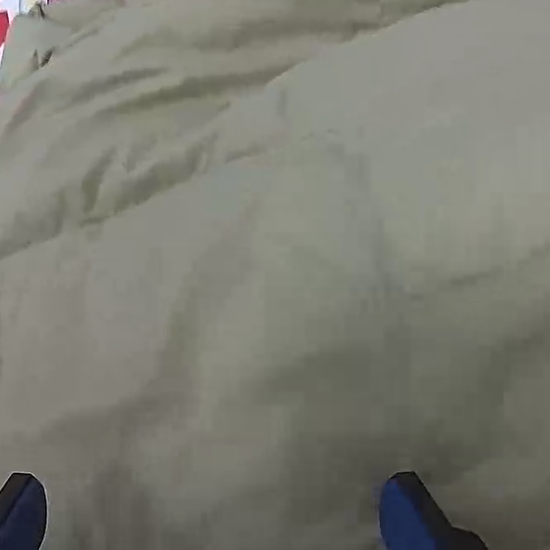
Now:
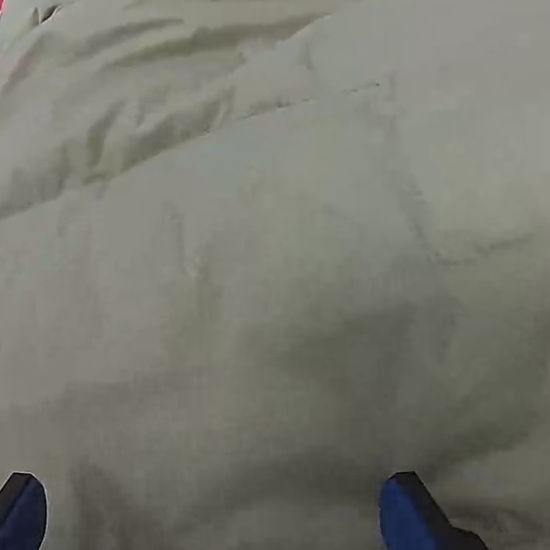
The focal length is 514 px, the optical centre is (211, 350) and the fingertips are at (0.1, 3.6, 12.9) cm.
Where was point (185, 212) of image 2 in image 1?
[171, 252]
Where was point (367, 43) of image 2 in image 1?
[341, 90]
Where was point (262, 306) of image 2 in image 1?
[241, 339]
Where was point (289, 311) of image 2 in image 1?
[265, 344]
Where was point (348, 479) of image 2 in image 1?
[318, 498]
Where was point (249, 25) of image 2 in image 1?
[233, 73]
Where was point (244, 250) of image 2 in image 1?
[226, 288]
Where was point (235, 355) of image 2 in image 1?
[216, 384]
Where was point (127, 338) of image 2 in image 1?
[119, 370]
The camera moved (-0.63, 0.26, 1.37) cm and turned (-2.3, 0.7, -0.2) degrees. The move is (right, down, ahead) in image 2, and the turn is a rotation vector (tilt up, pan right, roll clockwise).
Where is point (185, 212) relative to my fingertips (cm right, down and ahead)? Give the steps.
Same point in image 1: (171, 252)
Lens distortion: small
Corrected for the turn = (171, 252) rotated by (2.3, -0.7, 0.2) degrees = (165, 230)
Shift in x = 165 − 185 = -20 px
Pixels from centre = 165 − 211 = -46 px
Depth = (focal length × move right − pixels from centre × move ahead) / shift = (514 × (-0.63) − (-46) × 1.37) / (-20) = (-323.82 − (-63.02)) / (-20) = -260.8 / (-20) = 13.0 cm
Right of the camera = (x − centre x) × depth / focal length = (185 − 211) × 13.0 / 514 = -0.7 cm
Down from the camera = (y − centre y) × depth / focal length = (212 − 350) × 13.0 / 514 = -3.5 cm
Offset = (right, down, depth) − fingertips = (-0.7, -3.5, 13.0) − (0.1, 3.6, 12.9) = (-0.8, -7.1, 0.1) cm
Between the fingers? no
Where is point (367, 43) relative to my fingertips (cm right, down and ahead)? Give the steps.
Same point in image 1: (341, 90)
Lens distortion: too large to triangulate
Depth by eye ≈ 12.5 cm
Right of the camera ≈ 4.6 cm
Down from the camera ≈ -8.9 cm
Offset = (right, down, depth) − fingertips = (4.6, -8.9, 12.5) − (0.1, 3.6, 12.9) = (4.5, -12.5, -0.4) cm
Between the fingers? no
